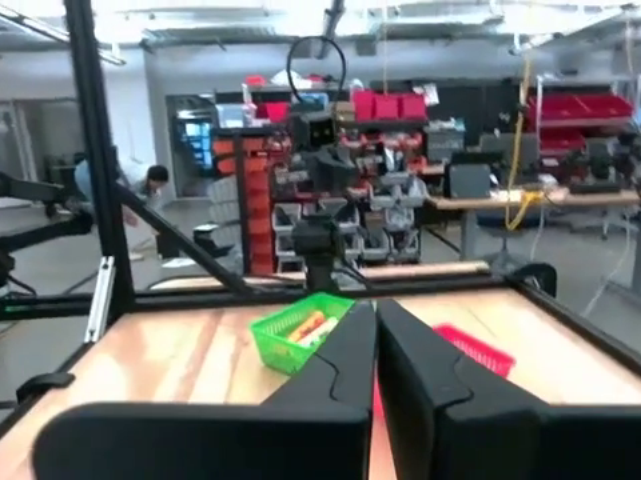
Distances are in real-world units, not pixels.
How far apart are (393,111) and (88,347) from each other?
1.89 m

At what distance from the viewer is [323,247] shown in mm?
765

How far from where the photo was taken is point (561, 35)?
447.9 centimetres

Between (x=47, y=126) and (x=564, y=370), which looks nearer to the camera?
(x=564, y=370)

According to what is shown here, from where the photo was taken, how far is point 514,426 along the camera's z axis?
4.0 cm

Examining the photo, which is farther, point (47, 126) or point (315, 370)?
point (47, 126)

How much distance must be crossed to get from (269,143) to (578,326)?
2.09 m

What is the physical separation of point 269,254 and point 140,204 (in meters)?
1.92

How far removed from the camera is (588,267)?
3.16 meters

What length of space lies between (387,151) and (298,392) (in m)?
2.23

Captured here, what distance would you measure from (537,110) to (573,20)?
1.41m

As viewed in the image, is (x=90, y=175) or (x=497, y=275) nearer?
(x=90, y=175)

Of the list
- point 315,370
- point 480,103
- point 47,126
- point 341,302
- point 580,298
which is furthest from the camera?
point 47,126

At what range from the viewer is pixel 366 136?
2.23 m

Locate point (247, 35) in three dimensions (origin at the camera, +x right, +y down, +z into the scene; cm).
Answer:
(-75.9, -213.9, 452.1)

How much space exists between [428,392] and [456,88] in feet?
14.26

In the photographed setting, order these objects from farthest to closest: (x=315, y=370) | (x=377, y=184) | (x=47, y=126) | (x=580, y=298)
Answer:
(x=47, y=126)
(x=580, y=298)
(x=377, y=184)
(x=315, y=370)

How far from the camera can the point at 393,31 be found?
4.44 metres

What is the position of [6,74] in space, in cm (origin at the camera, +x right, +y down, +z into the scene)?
(-322.7, -170.6, 445.9)

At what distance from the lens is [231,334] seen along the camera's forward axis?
670 mm

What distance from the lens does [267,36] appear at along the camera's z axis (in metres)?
4.54

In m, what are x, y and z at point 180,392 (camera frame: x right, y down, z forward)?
(-0.167, 0.183, 0.519)

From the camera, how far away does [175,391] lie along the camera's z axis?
523mm
